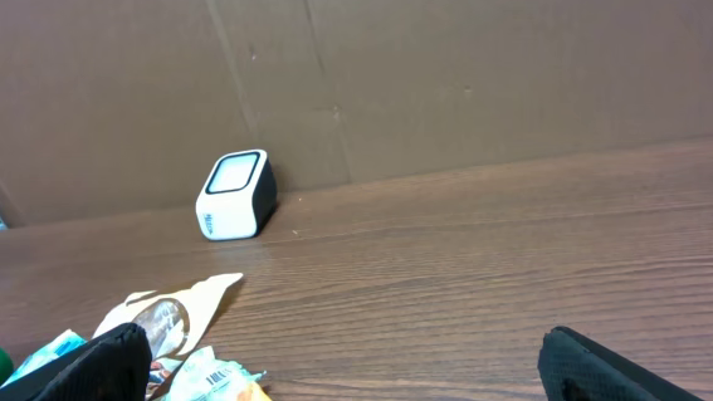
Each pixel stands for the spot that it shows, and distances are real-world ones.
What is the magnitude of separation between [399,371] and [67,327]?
0.401 meters

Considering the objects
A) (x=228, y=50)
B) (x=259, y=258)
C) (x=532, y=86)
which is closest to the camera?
(x=259, y=258)

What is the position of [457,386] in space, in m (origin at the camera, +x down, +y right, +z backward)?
(0.132, 0.071, -0.291)

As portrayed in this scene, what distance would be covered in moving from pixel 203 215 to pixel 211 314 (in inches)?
7.48

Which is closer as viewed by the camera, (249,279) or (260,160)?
(249,279)

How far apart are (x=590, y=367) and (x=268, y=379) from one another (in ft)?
1.001

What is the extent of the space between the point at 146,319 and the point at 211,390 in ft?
0.465

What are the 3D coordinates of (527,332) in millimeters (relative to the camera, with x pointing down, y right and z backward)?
(103, 133, -319)

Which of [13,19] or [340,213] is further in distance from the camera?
[13,19]

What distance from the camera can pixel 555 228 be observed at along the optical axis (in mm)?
433

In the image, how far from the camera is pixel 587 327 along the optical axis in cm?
31.1

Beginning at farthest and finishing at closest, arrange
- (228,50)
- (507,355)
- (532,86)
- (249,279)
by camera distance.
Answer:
(228,50), (532,86), (249,279), (507,355)

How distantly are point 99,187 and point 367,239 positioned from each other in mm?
597

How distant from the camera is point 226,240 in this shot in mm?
579

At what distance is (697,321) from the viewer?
29.6 centimetres

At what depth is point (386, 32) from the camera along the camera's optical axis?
55.4 cm

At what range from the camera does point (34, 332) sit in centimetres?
47.4

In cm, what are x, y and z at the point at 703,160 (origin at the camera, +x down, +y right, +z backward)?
(-4.8, 41.4, -49.0)

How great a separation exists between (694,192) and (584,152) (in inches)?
6.25

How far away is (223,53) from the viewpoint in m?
0.610

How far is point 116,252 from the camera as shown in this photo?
2.064 ft

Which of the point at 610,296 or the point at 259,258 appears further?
the point at 259,258

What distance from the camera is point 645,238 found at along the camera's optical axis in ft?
1.270
